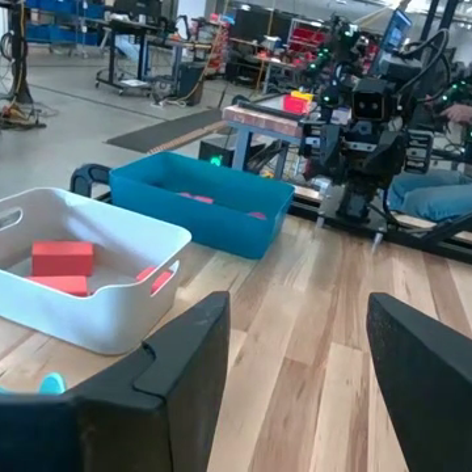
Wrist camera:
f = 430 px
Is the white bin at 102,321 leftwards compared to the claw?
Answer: yes
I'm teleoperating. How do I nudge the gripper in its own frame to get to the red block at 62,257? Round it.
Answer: left 23cm, then down 12cm, then forward 32cm
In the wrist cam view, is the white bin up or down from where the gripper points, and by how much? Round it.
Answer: down 13cm
